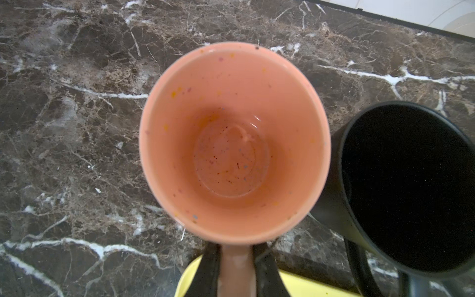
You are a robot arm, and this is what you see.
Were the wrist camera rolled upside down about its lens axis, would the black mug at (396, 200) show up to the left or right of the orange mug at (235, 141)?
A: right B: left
B
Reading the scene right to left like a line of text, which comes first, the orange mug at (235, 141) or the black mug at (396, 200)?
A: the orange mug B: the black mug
B
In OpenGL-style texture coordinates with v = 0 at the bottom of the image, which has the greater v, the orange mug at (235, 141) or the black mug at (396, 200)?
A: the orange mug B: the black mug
A
